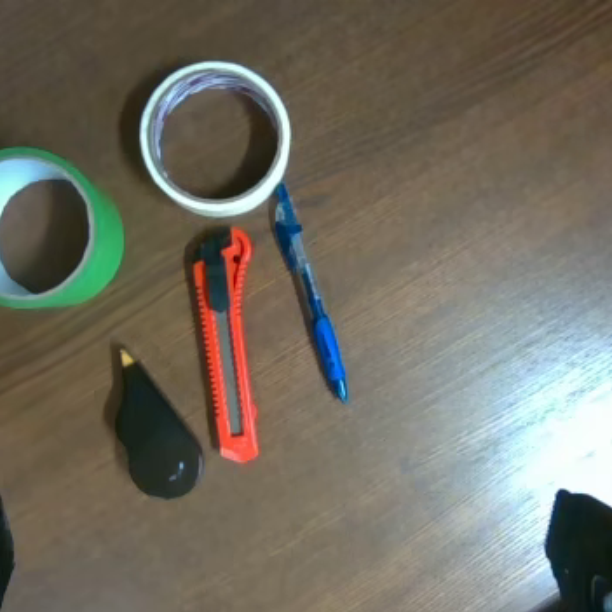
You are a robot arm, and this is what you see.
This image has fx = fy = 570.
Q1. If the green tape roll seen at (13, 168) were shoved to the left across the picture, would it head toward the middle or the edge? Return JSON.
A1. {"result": "the edge"}

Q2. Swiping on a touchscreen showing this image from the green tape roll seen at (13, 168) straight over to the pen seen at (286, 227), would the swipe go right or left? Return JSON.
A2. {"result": "right"}

